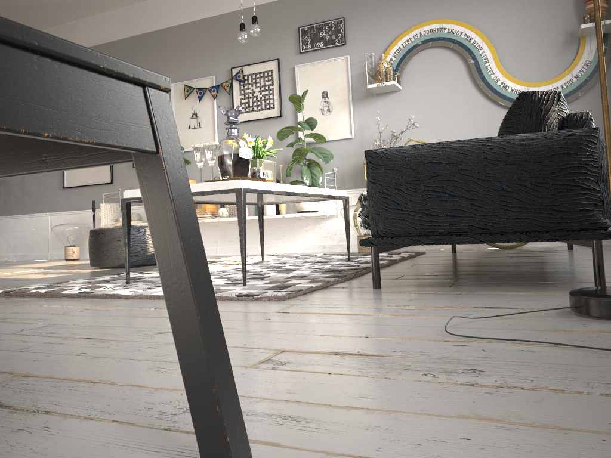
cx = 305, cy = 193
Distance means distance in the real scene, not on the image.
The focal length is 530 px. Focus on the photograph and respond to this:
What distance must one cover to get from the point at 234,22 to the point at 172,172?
5.48m

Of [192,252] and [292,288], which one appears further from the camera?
[292,288]

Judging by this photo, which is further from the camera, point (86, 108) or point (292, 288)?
point (292, 288)

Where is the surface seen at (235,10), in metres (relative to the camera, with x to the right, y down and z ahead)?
(-0.76, -1.97, 5.70)

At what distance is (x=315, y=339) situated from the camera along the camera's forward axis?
4.26 feet

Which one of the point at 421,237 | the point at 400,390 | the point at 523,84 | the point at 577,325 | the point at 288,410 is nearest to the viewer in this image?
the point at 288,410

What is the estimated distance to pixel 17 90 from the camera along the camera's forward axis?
0.41 m

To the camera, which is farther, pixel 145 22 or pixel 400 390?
pixel 145 22

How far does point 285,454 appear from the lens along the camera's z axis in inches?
25.8

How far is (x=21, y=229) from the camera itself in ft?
22.9

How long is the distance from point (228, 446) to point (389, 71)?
14.9ft

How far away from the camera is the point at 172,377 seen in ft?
3.36

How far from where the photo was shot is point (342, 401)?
839 mm

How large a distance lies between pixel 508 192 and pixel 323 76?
3.53 metres

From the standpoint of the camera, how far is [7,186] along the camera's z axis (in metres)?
7.10

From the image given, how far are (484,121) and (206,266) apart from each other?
4.41 metres

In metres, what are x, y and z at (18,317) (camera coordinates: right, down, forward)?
(-1.04, 0.45, 1.92)

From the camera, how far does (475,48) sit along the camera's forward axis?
461 centimetres

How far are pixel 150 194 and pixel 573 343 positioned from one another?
99cm

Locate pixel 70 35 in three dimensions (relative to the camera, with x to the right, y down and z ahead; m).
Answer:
(-2.99, -2.00, 6.71)

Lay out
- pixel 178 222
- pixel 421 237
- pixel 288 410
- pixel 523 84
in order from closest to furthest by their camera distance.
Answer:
pixel 178 222 < pixel 288 410 < pixel 421 237 < pixel 523 84

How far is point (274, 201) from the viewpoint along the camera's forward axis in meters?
3.69

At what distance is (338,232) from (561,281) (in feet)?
10.1
